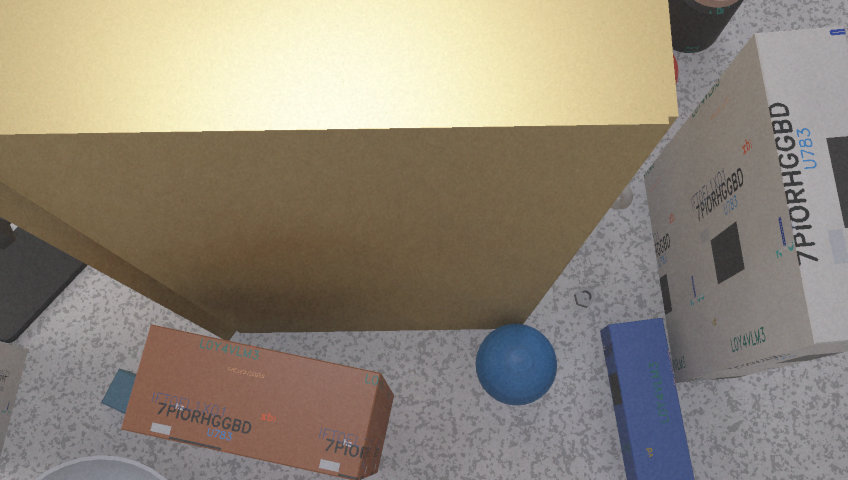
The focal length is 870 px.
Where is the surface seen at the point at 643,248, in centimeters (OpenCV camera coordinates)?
(19.5, 0.8, 77.3)

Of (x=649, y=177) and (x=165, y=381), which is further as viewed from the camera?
(x=649, y=177)

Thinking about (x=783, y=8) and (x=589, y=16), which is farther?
(x=783, y=8)

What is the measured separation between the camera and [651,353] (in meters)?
0.713

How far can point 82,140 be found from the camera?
29.1 cm

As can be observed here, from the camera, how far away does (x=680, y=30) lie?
77.9 centimetres

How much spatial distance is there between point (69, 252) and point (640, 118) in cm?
27.9

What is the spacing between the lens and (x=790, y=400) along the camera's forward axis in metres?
0.741

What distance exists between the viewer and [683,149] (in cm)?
67.1

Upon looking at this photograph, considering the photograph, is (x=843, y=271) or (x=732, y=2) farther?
(x=732, y=2)

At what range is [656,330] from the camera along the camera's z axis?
0.718m

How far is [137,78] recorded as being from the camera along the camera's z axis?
0.948ft

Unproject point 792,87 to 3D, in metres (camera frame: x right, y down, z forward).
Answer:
(0.217, -0.090, 0.512)

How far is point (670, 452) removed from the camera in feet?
2.279

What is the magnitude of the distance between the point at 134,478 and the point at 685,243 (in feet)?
1.573

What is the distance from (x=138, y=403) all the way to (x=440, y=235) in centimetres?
23.2

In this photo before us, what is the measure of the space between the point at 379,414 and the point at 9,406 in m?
0.348
